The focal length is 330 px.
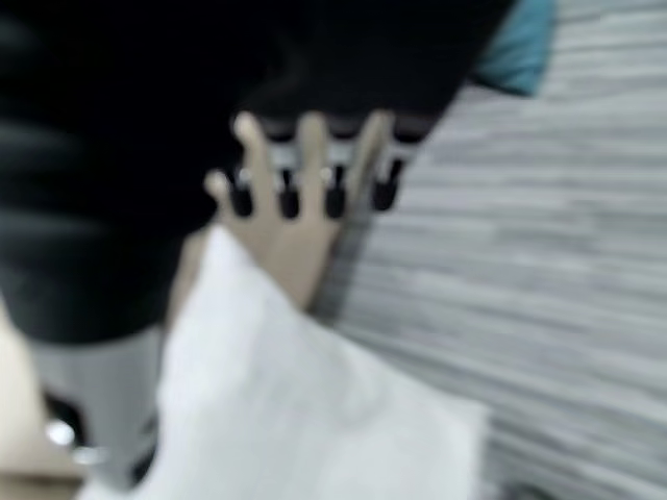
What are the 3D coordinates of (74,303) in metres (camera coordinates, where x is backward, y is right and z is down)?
(-0.059, -0.044, 0.007)

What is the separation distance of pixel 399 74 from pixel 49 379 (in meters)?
0.098

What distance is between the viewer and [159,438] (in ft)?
0.293

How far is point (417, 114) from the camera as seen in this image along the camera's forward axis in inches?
3.41

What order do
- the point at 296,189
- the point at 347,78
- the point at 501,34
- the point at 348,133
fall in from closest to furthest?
the point at 347,78, the point at 348,133, the point at 296,189, the point at 501,34

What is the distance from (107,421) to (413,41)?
0.103 metres

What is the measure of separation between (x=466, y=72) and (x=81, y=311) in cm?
9.6

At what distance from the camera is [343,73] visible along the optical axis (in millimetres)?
73

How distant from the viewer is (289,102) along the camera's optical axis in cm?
8.2

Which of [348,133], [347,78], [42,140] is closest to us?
[42,140]

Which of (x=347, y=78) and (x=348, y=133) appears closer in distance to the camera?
(x=347, y=78)

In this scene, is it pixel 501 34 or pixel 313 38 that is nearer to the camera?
pixel 313 38

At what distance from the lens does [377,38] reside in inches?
2.60

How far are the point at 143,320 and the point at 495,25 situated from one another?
0.093m

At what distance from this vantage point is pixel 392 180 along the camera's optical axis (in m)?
0.153

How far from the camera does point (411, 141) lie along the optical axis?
122 millimetres

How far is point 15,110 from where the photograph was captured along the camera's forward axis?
0.159ft

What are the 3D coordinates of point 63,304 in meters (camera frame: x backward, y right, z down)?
(-0.059, -0.045, 0.007)

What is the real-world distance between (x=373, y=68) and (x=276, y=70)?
0.022 metres

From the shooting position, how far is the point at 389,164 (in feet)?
0.461

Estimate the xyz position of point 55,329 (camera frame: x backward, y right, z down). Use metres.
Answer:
(-0.060, -0.048, 0.012)

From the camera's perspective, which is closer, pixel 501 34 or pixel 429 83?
pixel 429 83
